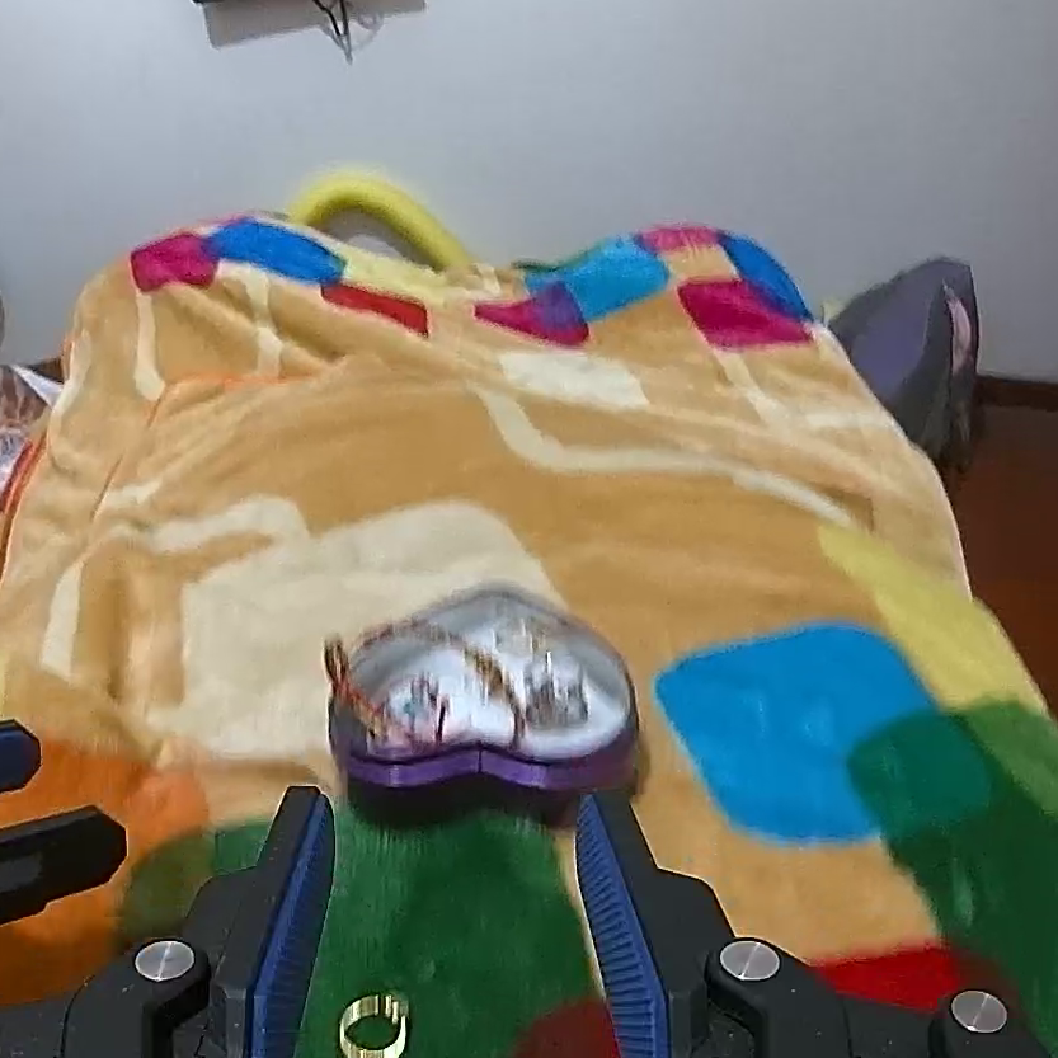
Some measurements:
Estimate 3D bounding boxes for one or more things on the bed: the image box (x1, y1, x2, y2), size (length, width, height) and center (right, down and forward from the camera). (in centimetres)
purple heart-shaped box: [329, 586, 638, 799]; [9.5, 8.9, 3.0]; [-1.3, 5.7, 26.5] cm

